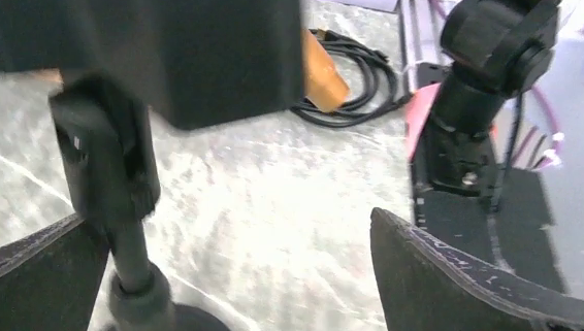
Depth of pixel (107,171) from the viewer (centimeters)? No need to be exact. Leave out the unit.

11

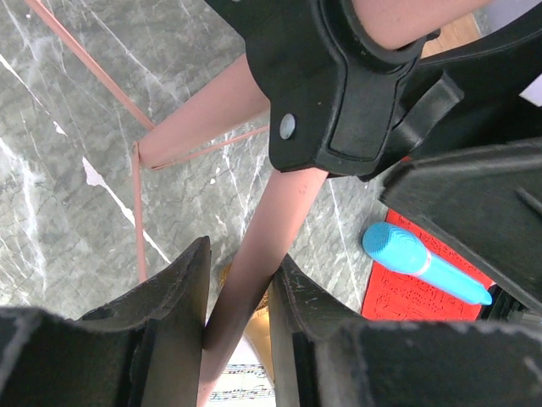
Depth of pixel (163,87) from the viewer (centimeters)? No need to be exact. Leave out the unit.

28

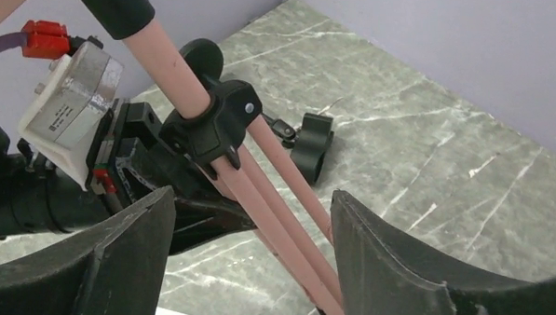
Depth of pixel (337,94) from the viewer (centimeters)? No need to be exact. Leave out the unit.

65

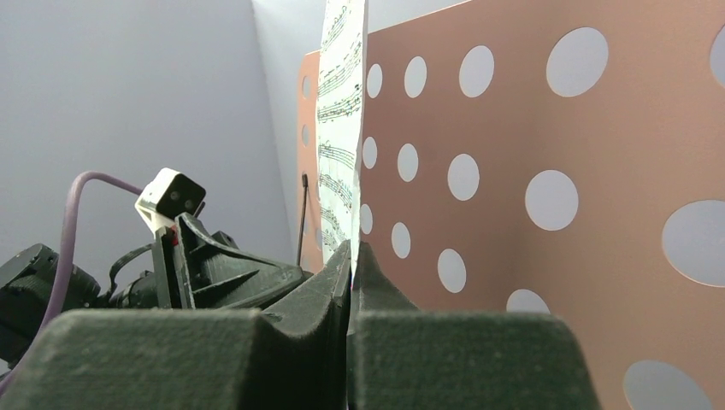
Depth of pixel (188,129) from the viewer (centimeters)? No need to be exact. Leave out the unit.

65

